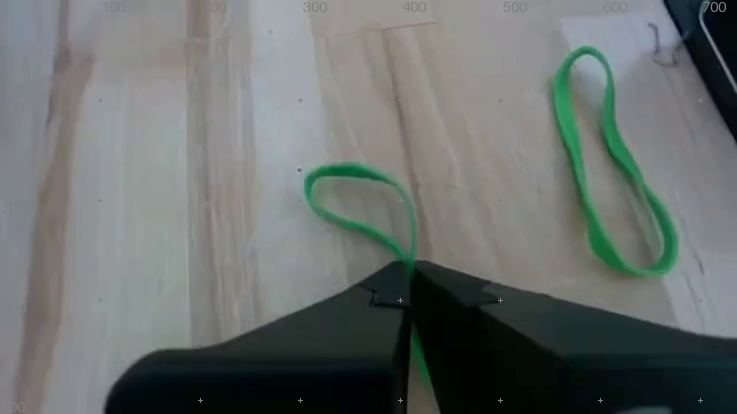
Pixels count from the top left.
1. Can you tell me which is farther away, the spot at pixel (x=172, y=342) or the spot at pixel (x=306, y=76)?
The spot at pixel (x=306, y=76), I'd say.
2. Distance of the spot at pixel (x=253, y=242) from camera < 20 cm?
yes
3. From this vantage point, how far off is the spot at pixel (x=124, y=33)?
Depth: 13.1 cm.
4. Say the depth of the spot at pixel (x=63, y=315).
It's 10.7 cm away.
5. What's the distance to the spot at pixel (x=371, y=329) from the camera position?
5.1 cm, roughly.
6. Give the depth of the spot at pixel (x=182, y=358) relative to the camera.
3.7 cm from the camera.
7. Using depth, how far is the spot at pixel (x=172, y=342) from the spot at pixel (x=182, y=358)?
8.2 cm or so.
